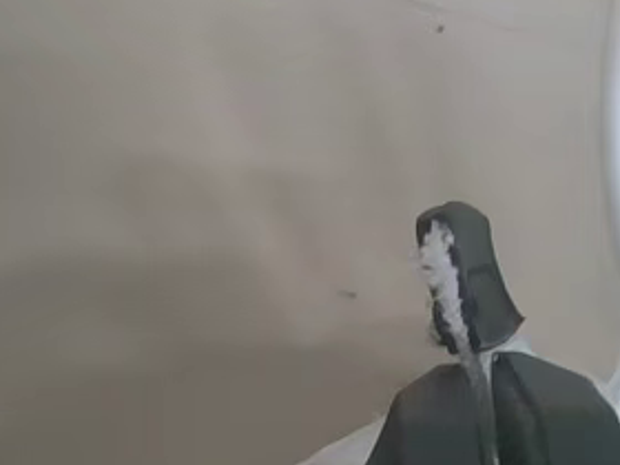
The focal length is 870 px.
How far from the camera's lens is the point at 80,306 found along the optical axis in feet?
0.447

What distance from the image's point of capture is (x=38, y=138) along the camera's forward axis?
151mm

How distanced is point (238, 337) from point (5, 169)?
0.045 metres

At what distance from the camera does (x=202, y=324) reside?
15.0 cm

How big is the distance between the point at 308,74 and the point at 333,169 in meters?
0.028

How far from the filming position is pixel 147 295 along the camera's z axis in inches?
5.75

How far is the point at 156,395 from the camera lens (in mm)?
135

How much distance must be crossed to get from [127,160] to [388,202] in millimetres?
70

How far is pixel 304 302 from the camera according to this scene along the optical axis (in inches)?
6.72

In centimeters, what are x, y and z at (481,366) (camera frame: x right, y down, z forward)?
(1.8, 1.4, 8.8)

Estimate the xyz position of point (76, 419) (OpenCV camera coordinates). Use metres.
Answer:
(-0.033, 0.026, 0.124)

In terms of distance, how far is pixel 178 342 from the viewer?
144 mm

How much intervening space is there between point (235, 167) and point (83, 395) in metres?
0.067

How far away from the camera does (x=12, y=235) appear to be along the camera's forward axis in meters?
0.136

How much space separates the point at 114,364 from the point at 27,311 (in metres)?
0.014

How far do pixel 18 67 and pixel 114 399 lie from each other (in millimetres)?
61

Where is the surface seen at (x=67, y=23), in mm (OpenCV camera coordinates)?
(-44, -37, 171)

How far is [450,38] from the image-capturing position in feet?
0.934
